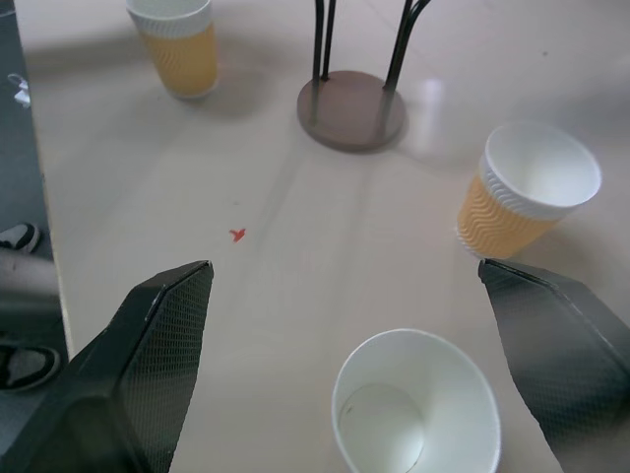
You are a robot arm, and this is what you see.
Camera distance of the spot at <402, 209>? Round it.
Answer: 33cm
Camera distance of the spot at <405, 439>? Round it.
Answer: 24cm
Camera distance of the spot at <281, 268>? Round it.
Answer: 29cm
Camera distance of the spot at <272, 55>? Round it.
Answer: 42cm
Camera distance of the spot at <212, 235>? Round it.
Answer: 30cm
Camera distance of the spot at <86, 93>? Round it.
Answer: 38cm
distance camera the spot at <603, 317>
Round it.
Answer: 7cm
The spot at <272, 55> is how far from the spot at <212, 235>? Round it.
Answer: 23cm
